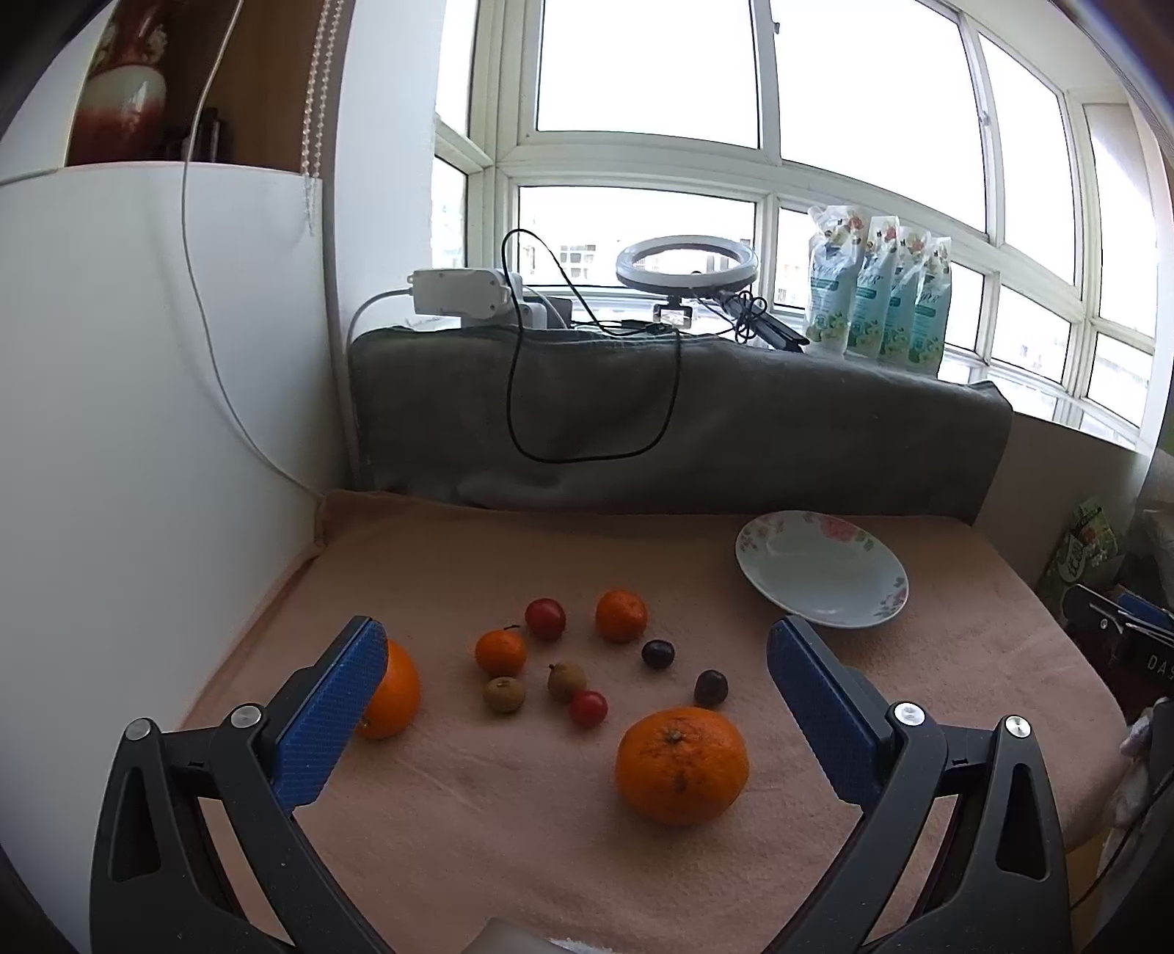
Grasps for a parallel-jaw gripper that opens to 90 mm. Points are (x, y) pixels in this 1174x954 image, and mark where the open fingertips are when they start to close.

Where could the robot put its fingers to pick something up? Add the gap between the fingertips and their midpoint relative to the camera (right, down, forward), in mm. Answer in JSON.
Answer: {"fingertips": [[551, 661], [602, 735]], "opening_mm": 72, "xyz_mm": [-2, 140, 280]}

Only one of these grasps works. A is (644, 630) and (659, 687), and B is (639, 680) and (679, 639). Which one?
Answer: B

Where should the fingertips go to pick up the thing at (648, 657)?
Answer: [[621, 660], [693, 652]]

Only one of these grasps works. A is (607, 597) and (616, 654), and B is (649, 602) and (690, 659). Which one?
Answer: A

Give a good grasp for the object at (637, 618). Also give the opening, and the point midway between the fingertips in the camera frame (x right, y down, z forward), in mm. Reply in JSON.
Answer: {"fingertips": [[580, 599], [673, 638]], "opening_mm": 85, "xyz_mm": [36, 103, 344]}

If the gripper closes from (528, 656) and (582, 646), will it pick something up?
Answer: No

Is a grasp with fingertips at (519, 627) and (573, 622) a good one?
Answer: Yes

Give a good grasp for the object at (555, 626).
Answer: [[519, 627], [571, 618]]

